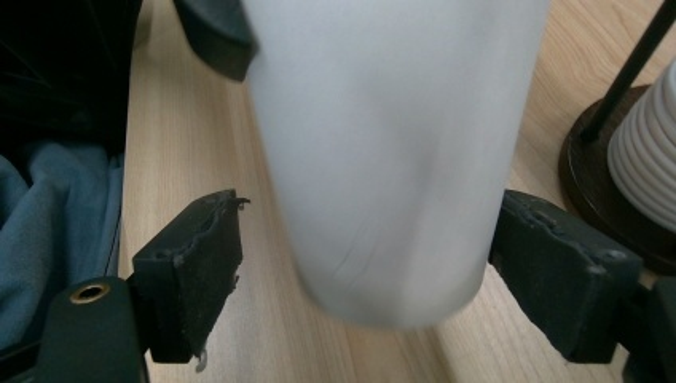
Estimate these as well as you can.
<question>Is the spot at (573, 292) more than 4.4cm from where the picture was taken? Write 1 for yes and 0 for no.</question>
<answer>1</answer>
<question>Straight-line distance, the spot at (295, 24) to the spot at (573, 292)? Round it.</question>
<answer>7cm</answer>
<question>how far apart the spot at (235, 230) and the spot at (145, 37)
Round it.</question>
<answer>31cm</answer>
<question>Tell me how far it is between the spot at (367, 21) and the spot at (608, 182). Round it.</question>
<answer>16cm</answer>
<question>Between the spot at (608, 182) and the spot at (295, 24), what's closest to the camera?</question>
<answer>the spot at (295, 24)</answer>
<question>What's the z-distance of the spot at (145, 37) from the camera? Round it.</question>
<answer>32cm</answer>
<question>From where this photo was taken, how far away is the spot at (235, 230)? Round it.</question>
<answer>9cm</answer>
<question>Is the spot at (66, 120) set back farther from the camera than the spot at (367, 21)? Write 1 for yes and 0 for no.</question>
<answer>1</answer>
